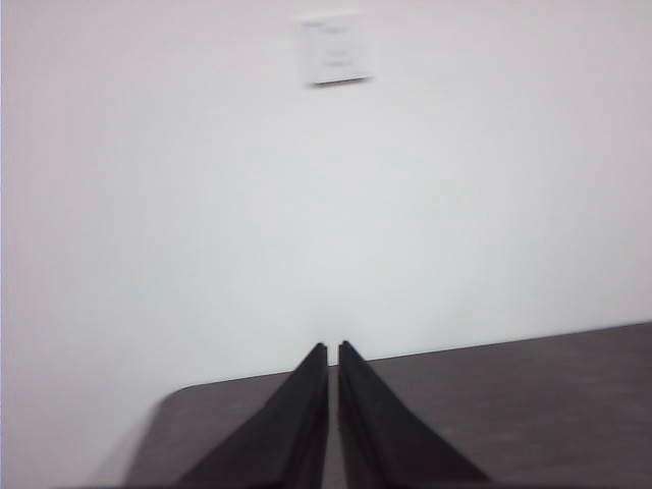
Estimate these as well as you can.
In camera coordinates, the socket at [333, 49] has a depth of 69.1 centimeters.
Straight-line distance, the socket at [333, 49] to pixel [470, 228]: 35.8 centimeters.
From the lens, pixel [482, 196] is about 76.4 centimeters away.
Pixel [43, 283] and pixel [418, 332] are 60.8 centimeters apart.
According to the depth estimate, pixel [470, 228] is 77.3 centimeters from the camera.
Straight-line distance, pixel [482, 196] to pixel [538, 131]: 13.4 centimeters.
